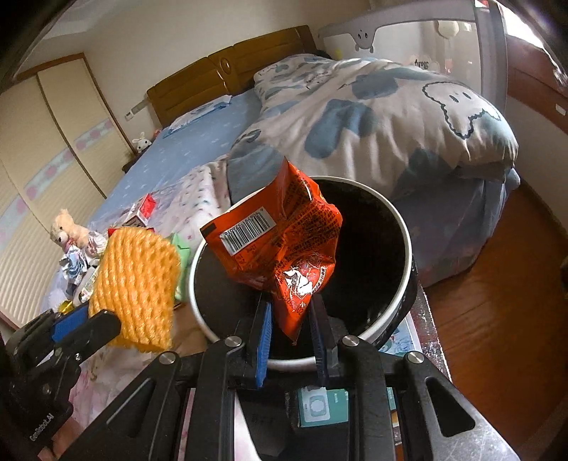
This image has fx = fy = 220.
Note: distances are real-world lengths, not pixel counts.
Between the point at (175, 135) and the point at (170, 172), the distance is 85.8 cm.
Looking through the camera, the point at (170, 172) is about 77.9 cm away.
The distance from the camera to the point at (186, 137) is 115.2 cm.
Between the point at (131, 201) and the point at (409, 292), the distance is 99.5 cm.
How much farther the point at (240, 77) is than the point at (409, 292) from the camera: 145.8 cm.
